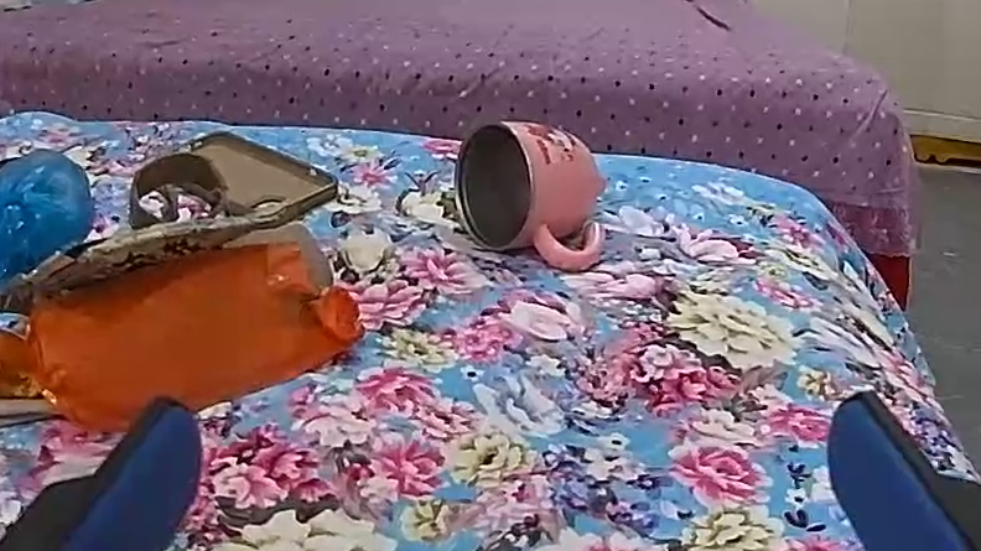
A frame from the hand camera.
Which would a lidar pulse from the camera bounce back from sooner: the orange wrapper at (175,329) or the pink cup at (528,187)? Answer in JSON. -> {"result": "the orange wrapper"}
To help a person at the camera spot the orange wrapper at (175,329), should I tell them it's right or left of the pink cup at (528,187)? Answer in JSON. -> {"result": "left"}
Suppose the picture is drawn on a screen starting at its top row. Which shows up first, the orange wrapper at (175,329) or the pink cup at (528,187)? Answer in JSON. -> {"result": "the pink cup"}
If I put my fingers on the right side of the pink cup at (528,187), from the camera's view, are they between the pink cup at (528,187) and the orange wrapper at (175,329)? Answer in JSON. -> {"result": "no"}
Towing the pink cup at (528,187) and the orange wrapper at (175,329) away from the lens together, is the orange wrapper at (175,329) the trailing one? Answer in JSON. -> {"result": "yes"}
